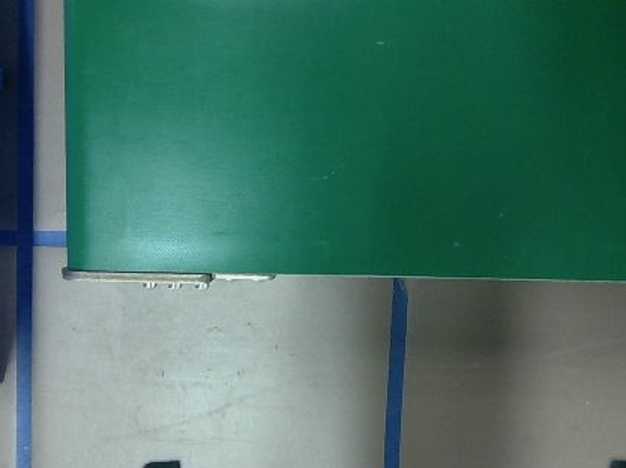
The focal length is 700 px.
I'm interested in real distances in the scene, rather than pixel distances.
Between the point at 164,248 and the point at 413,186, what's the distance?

Roughly 5.3 inches.

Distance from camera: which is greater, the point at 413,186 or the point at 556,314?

The point at 556,314.

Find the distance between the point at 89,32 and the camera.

Roughly 14.3 inches.

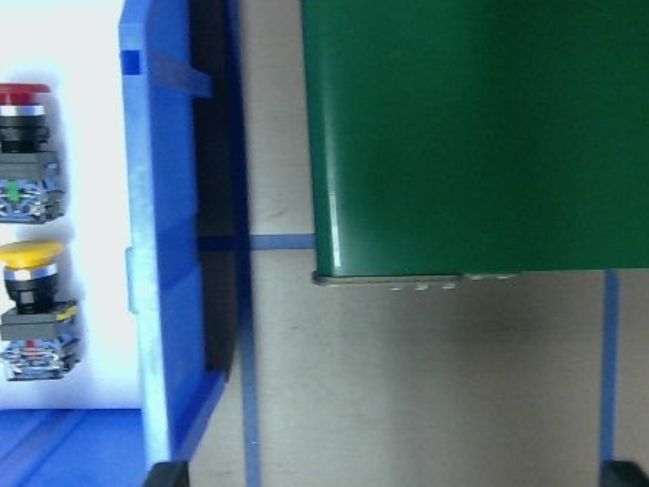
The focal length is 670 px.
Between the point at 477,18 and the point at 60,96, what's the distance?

Roughly 9.6 inches.

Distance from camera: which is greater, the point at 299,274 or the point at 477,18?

The point at 299,274.

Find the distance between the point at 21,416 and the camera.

Roughly 16.7 inches.

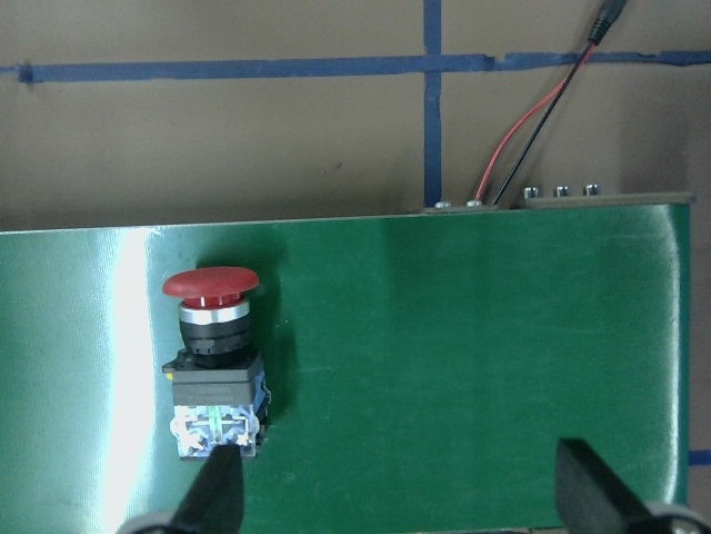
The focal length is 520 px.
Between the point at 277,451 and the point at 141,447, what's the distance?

Roughly 2.5 inches.

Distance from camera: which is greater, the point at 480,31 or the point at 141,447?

The point at 480,31.

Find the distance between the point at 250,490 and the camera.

Roughly 9.7 inches.

